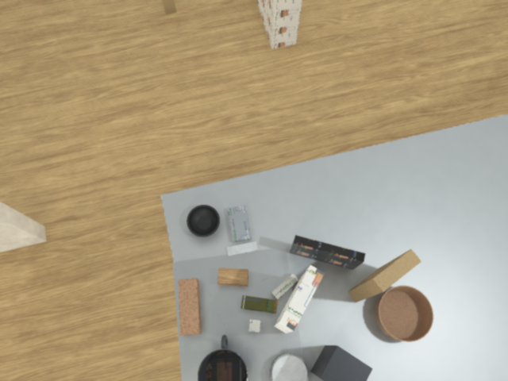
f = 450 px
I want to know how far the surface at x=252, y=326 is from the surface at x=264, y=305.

3 inches

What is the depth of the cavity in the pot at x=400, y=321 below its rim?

2 inches

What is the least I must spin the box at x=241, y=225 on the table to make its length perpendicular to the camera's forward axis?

80 degrees

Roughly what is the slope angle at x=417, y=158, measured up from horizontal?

0 degrees

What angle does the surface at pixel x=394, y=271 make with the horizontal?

0 degrees

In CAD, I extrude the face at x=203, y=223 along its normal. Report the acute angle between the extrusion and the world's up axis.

0 degrees

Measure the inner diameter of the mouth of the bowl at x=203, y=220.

3 inches

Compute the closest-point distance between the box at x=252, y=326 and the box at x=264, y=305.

1 inch

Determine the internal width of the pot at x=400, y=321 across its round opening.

5 inches

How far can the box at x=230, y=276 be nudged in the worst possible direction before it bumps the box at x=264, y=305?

1 inch

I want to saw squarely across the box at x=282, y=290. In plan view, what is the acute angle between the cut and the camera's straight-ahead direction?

41 degrees

